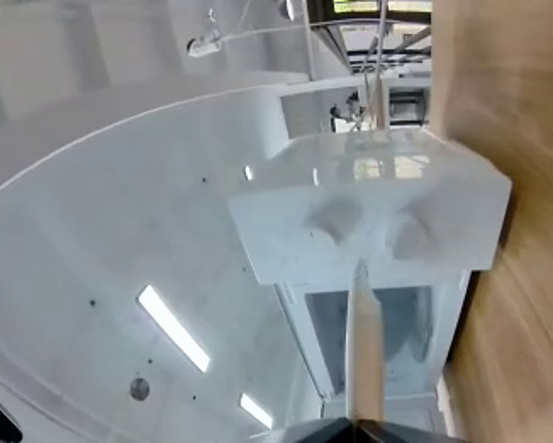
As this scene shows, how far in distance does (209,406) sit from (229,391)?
66.6 centimetres

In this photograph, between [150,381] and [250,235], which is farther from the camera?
[150,381]

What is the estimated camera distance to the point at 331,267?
9.37 inches

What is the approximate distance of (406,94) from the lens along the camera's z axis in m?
3.009

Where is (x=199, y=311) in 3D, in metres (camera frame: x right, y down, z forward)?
(-1.260, 1.333, 3.982)

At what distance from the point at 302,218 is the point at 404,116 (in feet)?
11.973

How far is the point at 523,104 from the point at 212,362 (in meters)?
4.599

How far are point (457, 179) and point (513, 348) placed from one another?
0.171 meters

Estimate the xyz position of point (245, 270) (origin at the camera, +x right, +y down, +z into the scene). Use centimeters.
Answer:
(-69.4, 102.7, 564.6)

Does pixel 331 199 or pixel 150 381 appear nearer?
pixel 331 199

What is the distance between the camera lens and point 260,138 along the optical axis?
532.0 cm

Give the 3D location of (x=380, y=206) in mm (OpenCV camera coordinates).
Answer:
(81, -15, 197)

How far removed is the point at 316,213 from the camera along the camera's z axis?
21.6cm

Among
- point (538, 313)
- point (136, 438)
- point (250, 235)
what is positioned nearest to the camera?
point (538, 313)

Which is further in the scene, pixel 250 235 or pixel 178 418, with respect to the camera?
pixel 178 418

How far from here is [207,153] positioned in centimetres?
491.2

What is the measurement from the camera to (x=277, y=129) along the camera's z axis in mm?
5161

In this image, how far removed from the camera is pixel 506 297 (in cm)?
17.5

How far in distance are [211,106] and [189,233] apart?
7.577ft

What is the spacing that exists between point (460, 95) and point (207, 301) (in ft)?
14.533

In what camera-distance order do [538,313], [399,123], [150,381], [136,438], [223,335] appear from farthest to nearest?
[223,335] > [399,123] > [150,381] > [136,438] > [538,313]

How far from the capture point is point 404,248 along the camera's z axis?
7.58 inches

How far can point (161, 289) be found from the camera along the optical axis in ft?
11.205
